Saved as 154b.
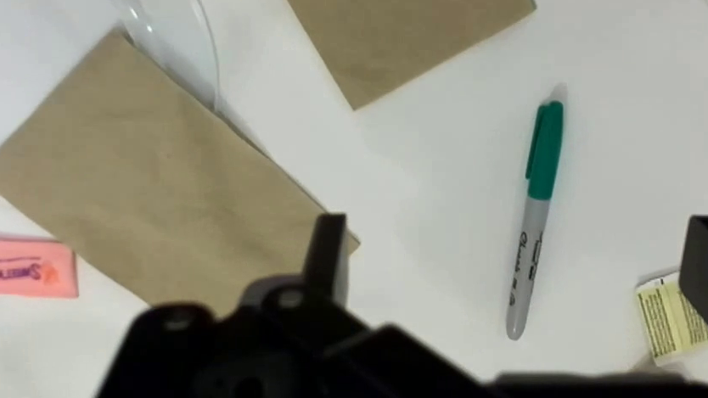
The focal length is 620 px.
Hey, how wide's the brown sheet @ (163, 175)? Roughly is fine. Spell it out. Thirteen centimetres
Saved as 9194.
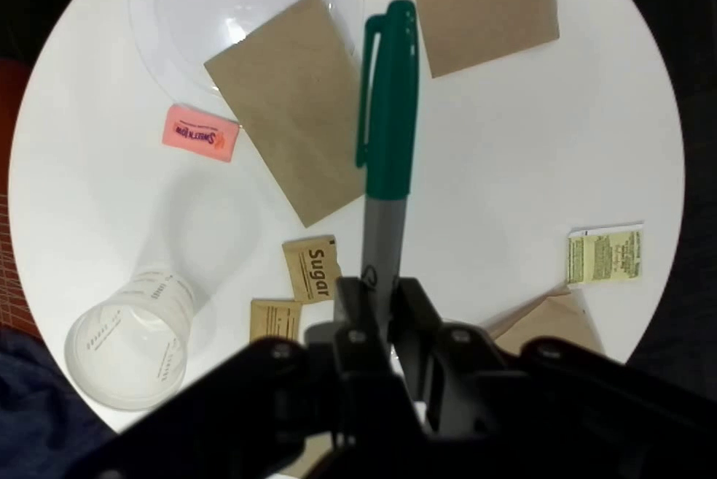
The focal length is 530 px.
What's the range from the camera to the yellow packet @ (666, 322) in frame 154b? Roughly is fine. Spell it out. Thirty-five centimetres
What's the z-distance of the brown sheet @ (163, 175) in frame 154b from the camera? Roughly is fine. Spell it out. Thirty-one centimetres
